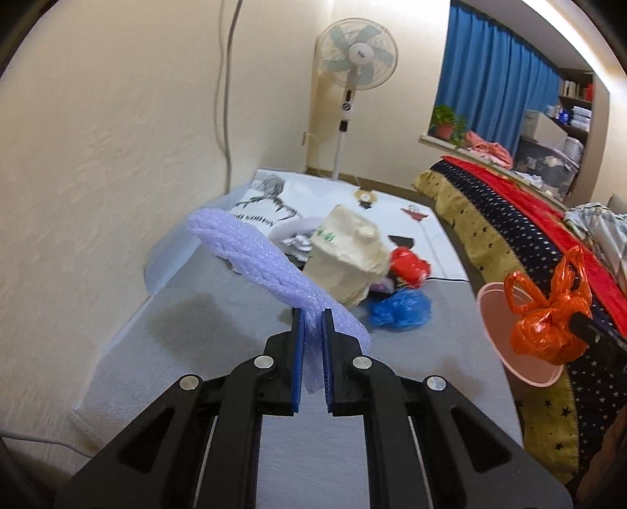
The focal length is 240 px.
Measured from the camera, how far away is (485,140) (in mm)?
1731

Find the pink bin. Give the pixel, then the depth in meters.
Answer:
(490, 313), 0.416 meters

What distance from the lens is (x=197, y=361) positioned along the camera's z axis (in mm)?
205

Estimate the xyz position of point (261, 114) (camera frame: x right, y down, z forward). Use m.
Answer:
(-0.128, -0.345, 0.509)

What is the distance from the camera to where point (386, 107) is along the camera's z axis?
1.299 meters

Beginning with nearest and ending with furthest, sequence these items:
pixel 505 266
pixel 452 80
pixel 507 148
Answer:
pixel 505 266 → pixel 452 80 → pixel 507 148

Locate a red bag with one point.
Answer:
(409, 264)

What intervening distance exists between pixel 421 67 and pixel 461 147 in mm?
658

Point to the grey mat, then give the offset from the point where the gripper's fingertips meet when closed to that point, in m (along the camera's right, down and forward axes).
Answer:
(195,352), offset (-0.121, 0.064, 0.082)

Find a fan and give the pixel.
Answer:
(354, 58)

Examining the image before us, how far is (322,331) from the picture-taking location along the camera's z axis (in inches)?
4.10

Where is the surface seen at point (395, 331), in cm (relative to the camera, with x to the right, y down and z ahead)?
(10.1, 9.3, 27.7)

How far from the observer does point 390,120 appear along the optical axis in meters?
1.347

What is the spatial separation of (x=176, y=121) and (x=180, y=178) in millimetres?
79

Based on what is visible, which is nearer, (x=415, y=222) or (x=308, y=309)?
(x=308, y=309)

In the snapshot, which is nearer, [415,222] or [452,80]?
[415,222]

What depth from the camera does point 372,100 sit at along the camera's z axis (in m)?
1.280

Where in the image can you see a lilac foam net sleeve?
(251, 255)

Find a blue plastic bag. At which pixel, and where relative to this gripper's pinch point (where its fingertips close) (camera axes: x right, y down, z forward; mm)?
(399, 313), offset (101, 33, 136)

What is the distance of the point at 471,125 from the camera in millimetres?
1702

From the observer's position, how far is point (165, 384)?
6.87 inches

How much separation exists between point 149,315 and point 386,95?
1.638m

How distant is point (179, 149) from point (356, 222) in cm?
24.6
